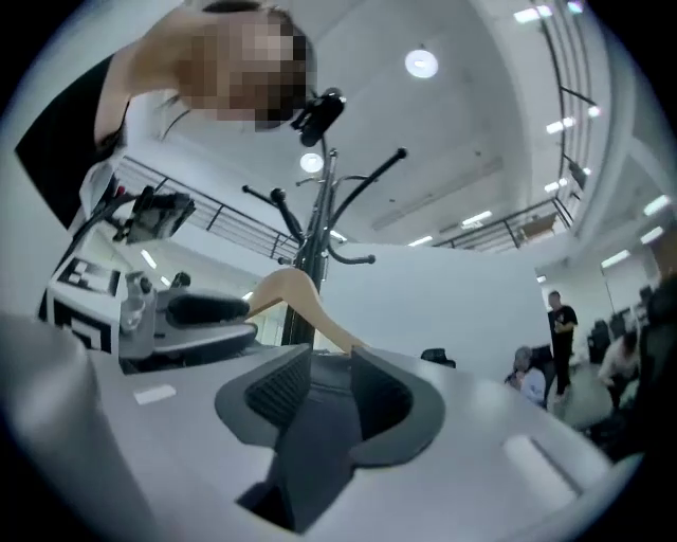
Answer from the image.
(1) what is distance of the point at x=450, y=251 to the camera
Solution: 2.09 metres
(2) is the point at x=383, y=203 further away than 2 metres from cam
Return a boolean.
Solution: true
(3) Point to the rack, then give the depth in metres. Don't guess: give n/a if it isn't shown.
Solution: x=316, y=228, 0.33 metres
